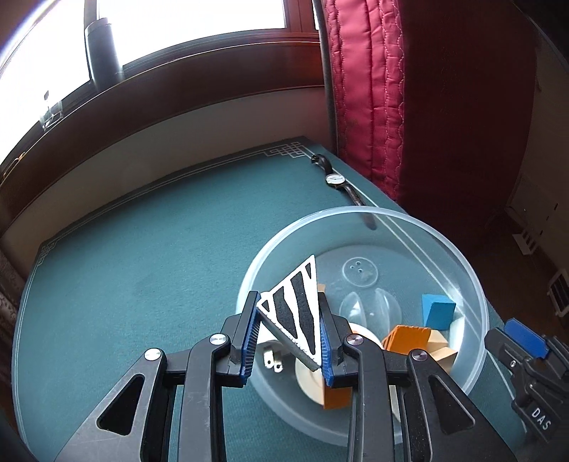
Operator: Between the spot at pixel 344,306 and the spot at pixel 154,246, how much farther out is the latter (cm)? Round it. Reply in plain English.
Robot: Looks like 8 centimeters.
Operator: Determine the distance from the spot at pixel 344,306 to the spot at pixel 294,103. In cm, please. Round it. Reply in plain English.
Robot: roughly 42 centimeters
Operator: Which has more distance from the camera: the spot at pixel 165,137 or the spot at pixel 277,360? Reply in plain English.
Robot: The spot at pixel 165,137 sits farther back.
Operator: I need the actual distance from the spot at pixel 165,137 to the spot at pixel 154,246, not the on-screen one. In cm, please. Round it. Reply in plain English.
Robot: Around 23 centimeters.
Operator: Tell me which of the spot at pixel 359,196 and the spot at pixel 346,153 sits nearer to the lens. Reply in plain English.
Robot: The spot at pixel 359,196 is nearer.
